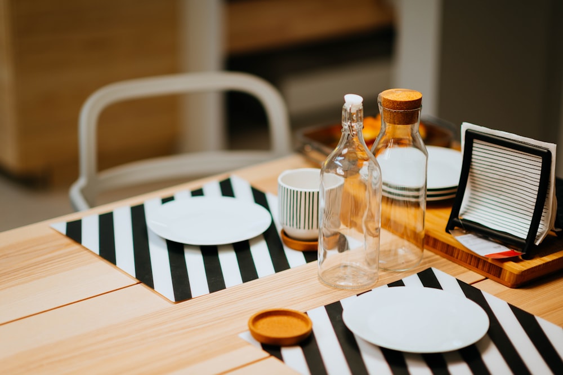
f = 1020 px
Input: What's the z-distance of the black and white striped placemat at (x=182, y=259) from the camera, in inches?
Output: 61.3
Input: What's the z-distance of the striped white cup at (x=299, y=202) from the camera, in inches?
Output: 62.1
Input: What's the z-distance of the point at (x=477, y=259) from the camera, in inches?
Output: 59.9
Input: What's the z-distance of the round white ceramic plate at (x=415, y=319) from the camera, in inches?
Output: 54.1
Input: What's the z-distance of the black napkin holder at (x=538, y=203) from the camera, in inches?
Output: 58.3
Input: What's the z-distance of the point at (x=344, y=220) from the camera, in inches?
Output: 60.2
